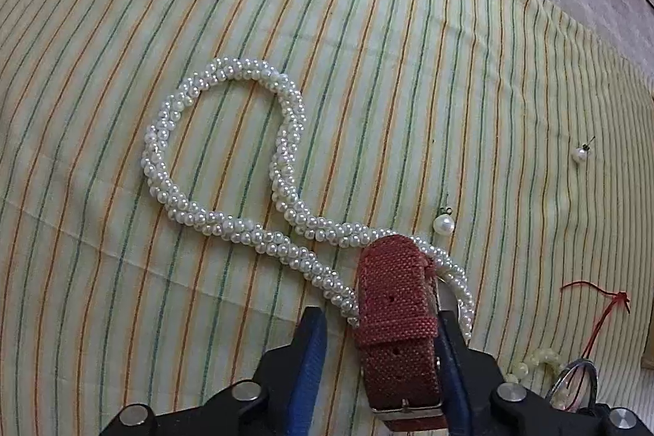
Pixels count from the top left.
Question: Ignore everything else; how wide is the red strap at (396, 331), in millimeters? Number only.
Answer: 22

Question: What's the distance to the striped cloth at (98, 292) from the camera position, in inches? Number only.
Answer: 3.9

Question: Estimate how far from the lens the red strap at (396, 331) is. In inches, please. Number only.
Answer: 3.8

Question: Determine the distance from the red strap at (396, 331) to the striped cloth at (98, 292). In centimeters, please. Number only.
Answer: 9.7

